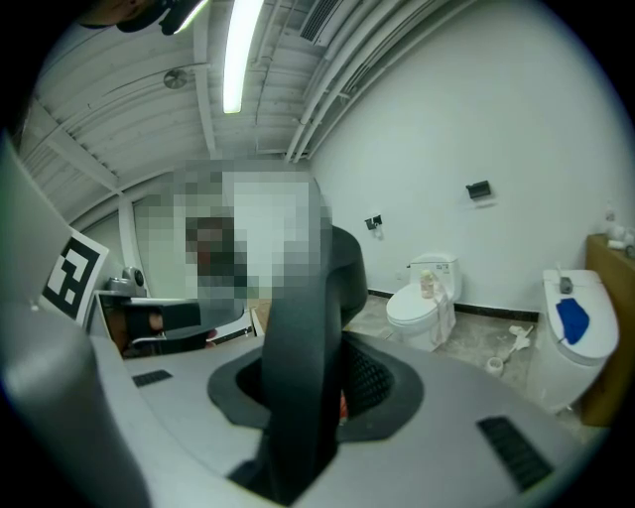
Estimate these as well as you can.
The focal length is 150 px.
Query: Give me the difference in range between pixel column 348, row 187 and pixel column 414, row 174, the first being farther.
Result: 0.76 m.
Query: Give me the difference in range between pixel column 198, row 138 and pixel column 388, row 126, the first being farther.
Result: 0.24 m.
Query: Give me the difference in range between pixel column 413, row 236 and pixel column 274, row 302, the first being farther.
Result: 1.28 m.
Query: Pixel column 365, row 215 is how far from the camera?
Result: 1.82 m.
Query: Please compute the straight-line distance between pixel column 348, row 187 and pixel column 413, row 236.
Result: 1.06 m.
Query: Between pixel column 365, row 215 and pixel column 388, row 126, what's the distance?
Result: 1.04 m.
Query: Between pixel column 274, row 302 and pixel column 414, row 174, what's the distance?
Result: 1.59 m.
